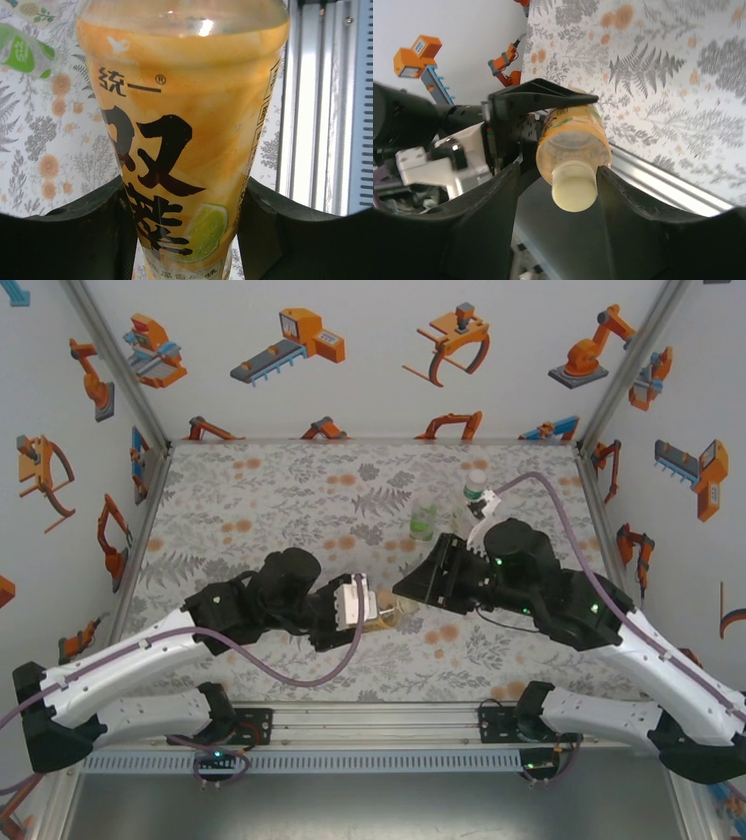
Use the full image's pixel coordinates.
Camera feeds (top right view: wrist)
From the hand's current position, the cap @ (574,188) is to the right.
